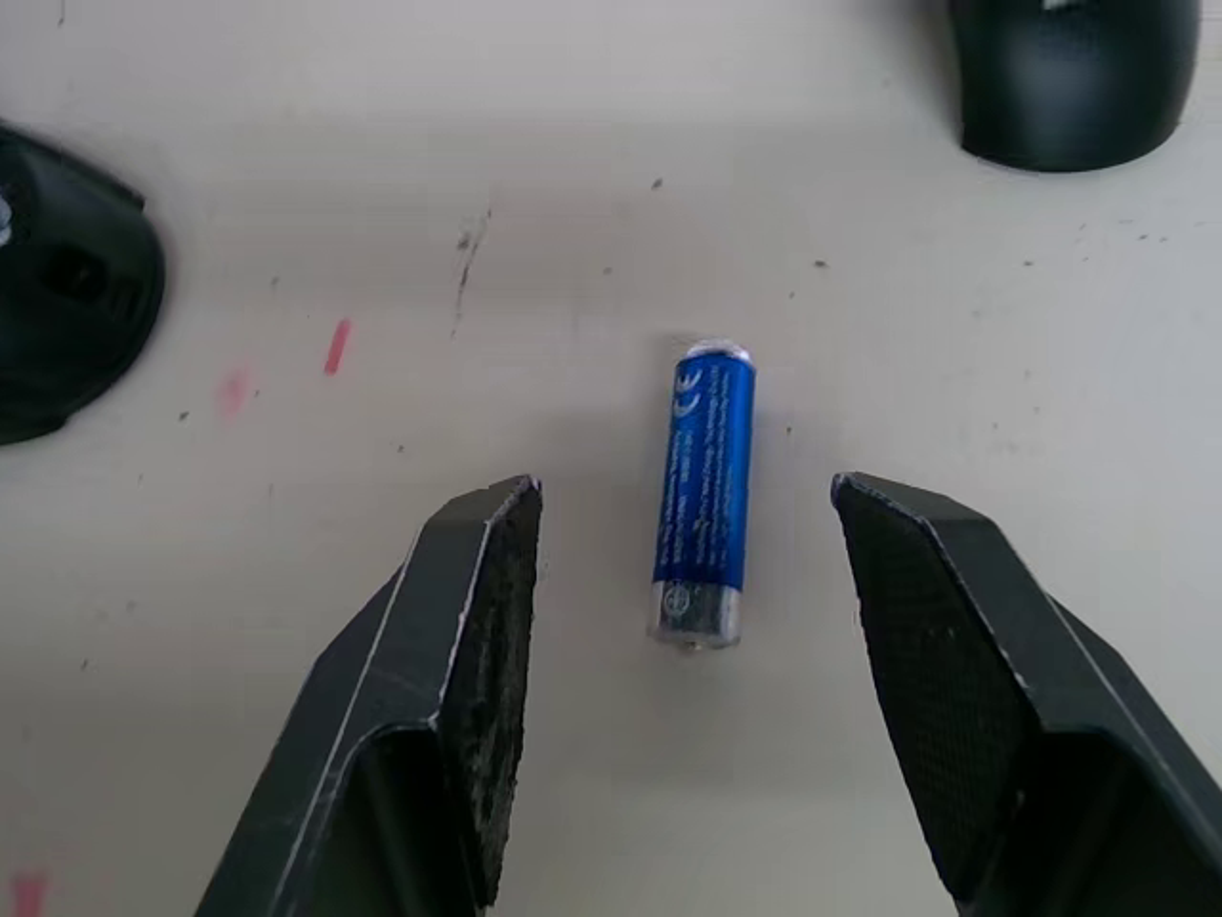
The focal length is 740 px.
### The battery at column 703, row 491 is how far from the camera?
About 4.6 inches

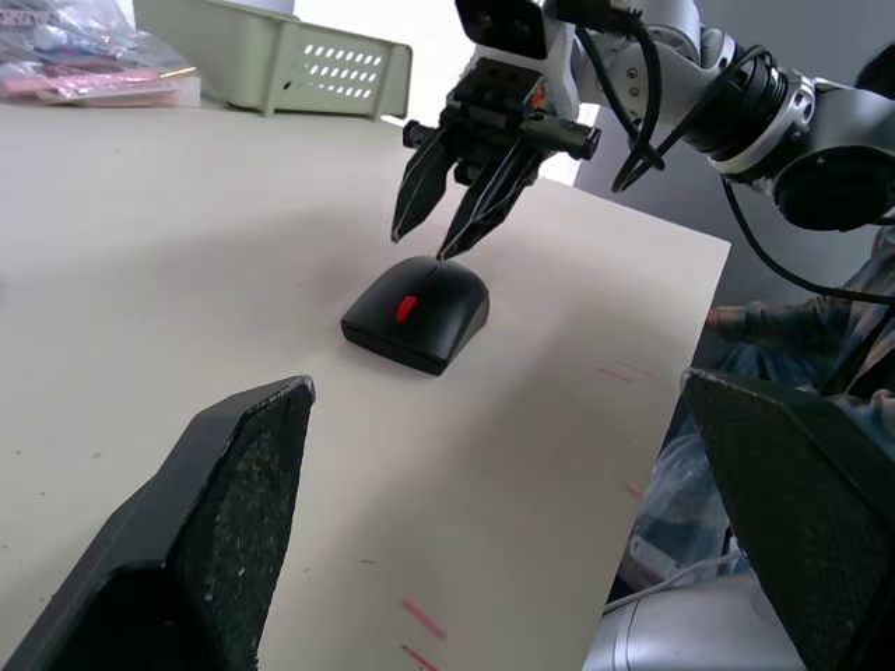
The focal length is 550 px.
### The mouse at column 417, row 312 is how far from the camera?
About 10.7 inches

